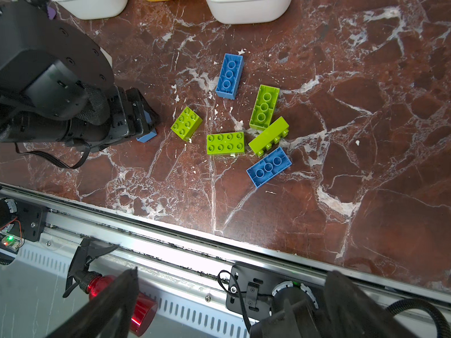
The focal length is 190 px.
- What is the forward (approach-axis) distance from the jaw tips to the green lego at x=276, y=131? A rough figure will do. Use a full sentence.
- Ignoring sideways offset, the green lego at x=276, y=131 is ahead of the fingertips along the gripper's axis by 22 cm.
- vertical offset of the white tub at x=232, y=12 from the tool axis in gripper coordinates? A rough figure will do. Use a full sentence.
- The gripper's vertical error to the white tub at x=232, y=12, expressed in its own frame, is 16 cm up.
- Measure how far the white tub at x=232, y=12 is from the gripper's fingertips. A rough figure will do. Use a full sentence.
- The straight-line distance between the gripper tips and the white tub at x=232, y=12 is 37 cm.
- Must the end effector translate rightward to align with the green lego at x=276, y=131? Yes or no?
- yes
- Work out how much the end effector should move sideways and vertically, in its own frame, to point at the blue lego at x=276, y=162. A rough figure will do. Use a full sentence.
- To center the blue lego at x=276, y=162 on the tool axis, the gripper moves 8 cm right and 4 cm down.
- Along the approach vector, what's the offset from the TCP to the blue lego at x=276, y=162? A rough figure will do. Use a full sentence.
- In the pointing direction, the distance still to close between the jaws and the blue lego at x=276, y=162 is 21 cm.
